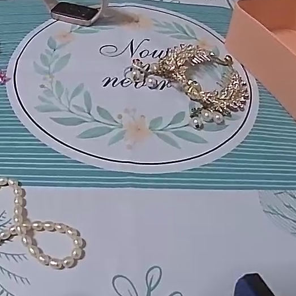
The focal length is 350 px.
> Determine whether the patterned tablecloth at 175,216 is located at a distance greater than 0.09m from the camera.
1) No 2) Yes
2
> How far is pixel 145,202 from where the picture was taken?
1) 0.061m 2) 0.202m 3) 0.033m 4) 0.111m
2
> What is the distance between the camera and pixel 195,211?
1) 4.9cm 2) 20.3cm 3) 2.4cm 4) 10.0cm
2
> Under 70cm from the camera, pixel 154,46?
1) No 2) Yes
2
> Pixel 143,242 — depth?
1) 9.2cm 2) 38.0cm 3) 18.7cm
3
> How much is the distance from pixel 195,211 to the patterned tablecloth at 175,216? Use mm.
14mm
